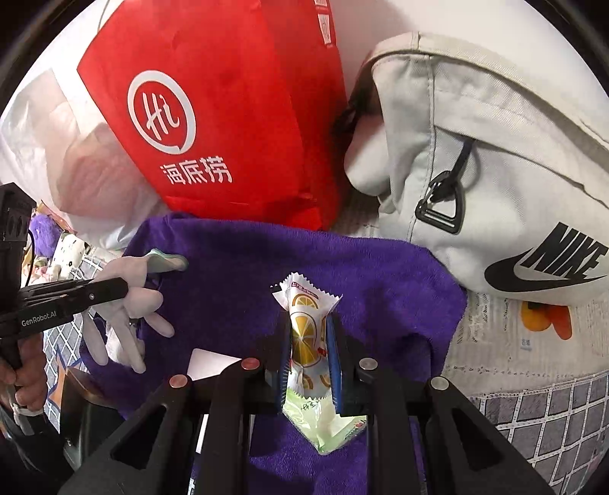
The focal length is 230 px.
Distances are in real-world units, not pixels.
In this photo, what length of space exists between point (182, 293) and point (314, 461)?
20.0cm

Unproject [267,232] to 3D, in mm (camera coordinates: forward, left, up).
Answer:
(197, 36, 23)

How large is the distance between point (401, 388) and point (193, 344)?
0.609ft

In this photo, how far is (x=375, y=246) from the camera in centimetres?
16.6

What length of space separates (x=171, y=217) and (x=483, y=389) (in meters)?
0.35

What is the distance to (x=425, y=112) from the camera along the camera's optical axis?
0.344 ft

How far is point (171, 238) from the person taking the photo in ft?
0.80

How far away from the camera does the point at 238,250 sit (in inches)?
8.60

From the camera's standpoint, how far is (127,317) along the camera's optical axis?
0.528 feet

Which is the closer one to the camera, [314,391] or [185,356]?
[314,391]

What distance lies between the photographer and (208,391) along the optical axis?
0.07m

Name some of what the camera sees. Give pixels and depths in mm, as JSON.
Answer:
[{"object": "snack packet", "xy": [308, 335], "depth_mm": 112}]

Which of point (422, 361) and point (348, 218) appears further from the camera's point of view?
point (348, 218)

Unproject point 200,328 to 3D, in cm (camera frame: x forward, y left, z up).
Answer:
(19.4, 10.0, -6.4)

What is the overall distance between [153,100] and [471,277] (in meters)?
0.28

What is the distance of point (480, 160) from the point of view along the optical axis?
0.10 metres

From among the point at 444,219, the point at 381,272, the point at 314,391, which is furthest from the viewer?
the point at 381,272

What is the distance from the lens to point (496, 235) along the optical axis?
0.11 meters
